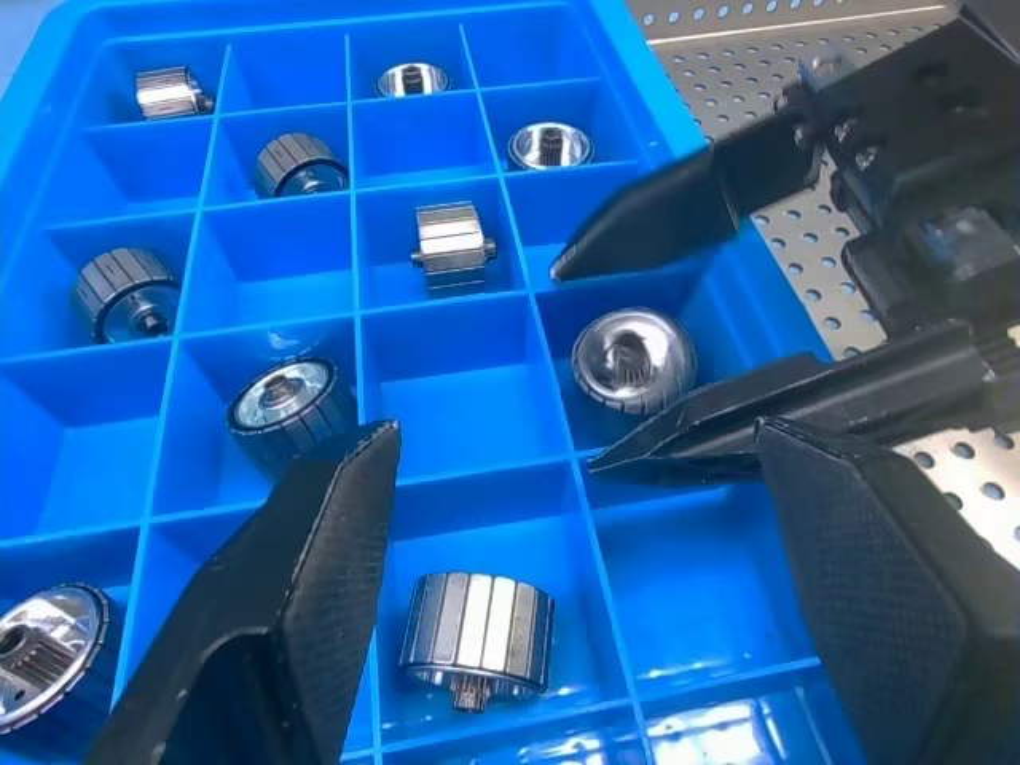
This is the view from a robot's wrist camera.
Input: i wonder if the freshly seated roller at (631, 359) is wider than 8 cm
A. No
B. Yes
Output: A
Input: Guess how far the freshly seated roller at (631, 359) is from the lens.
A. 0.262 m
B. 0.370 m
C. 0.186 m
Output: C
